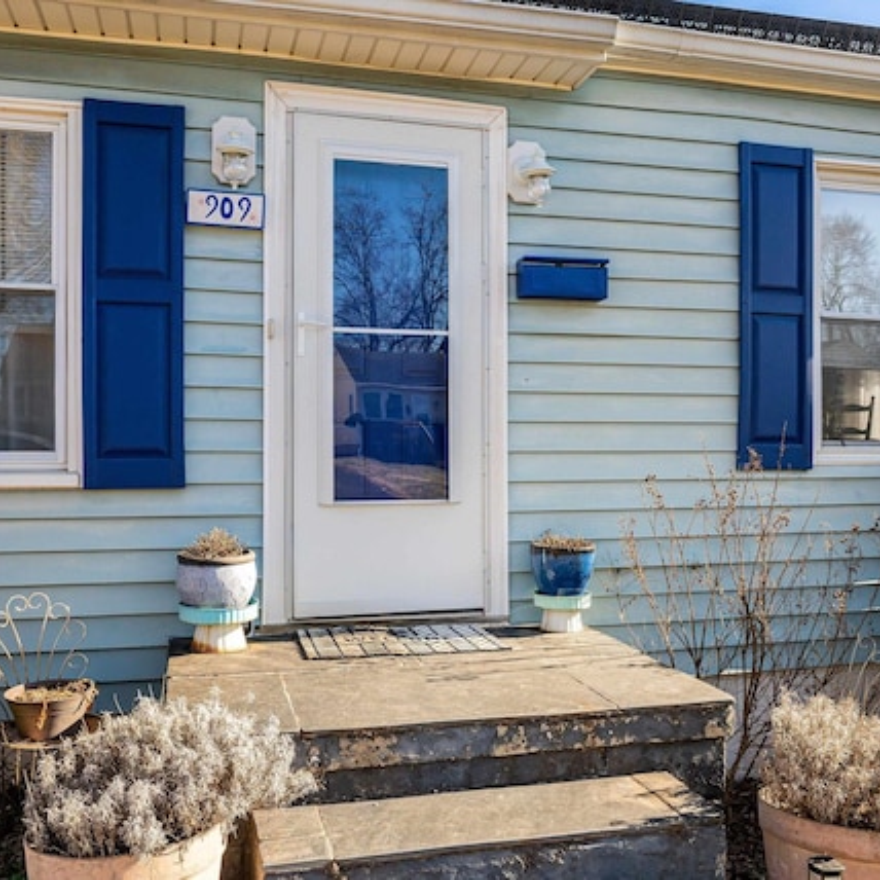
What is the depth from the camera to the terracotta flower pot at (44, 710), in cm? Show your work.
Edge pixels: (5, 701), (96, 690)
Actual size across the view ≈ 30.2 cm
Apparent size = sqrt((96 - 5)^2 + (701 - 690)^2) = 92 px
Focal length ≈ 900 px
Distance from the camera = focal length * actual size / apparent size = 900 * 30.2 / 92 = 295.4 cm
